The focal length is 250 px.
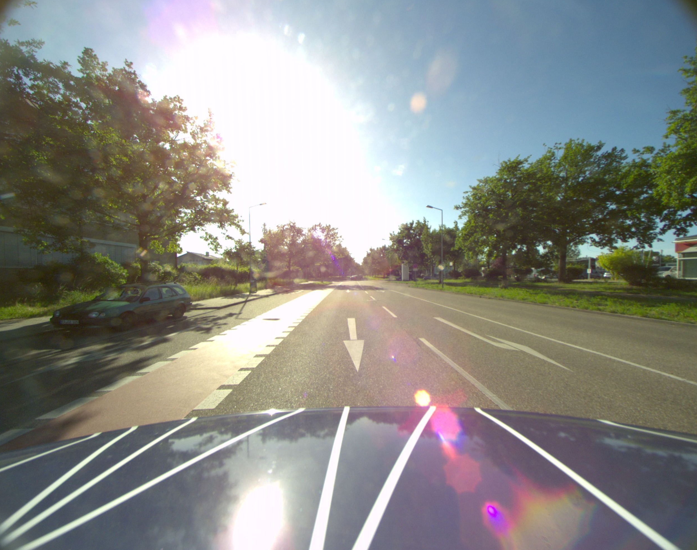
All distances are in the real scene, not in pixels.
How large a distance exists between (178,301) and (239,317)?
7.82ft

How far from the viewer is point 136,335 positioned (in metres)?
7.85

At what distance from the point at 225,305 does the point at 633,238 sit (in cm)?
2899

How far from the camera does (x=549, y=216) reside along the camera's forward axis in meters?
16.3

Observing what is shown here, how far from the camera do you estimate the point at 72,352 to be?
6097 mm

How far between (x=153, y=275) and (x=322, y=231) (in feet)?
92.0

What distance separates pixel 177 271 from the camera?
2968 centimetres

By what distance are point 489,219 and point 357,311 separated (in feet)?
41.2

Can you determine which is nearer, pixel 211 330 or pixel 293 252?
pixel 211 330

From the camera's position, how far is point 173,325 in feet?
31.1

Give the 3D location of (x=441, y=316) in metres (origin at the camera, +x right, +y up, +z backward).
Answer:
(3.62, -1.63, -9.90)

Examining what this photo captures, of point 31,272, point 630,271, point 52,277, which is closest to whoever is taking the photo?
point 31,272

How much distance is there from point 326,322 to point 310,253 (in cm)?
3641

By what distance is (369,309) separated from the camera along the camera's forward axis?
38.8ft

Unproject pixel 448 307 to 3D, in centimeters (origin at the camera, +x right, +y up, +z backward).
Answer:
(493, -163, -1258)

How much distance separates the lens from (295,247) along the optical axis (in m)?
47.6

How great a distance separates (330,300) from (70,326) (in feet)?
37.4

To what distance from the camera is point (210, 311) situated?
41.6ft

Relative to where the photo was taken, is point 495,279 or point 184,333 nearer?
point 184,333

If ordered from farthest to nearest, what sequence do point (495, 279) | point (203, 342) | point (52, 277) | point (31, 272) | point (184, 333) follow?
1. point (495, 279)
2. point (52, 277)
3. point (31, 272)
4. point (184, 333)
5. point (203, 342)

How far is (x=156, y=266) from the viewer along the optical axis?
74.3ft

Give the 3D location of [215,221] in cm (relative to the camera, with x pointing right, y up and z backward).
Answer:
(-936, 375, -1784)

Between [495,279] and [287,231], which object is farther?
[287,231]
